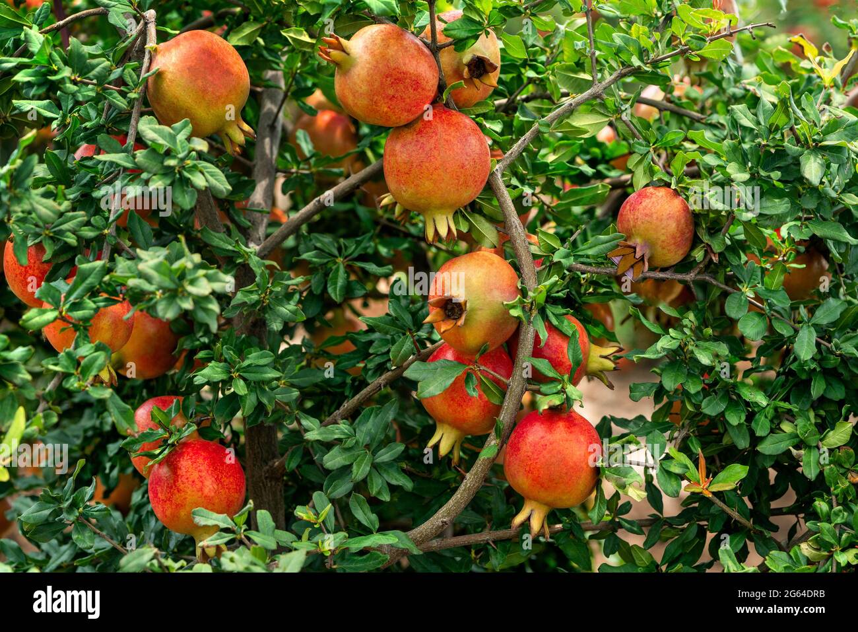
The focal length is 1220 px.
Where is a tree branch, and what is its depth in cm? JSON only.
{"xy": [515, 533], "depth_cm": 102.3}
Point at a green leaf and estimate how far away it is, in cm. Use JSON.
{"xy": [434, 376], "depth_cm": 96.4}
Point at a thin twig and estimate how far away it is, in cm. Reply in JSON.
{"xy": [317, 207], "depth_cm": 114.5}
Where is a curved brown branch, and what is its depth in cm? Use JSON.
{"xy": [509, 397], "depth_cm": 97.0}
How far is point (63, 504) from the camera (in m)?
0.989
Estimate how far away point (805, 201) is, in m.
1.010
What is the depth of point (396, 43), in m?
0.934
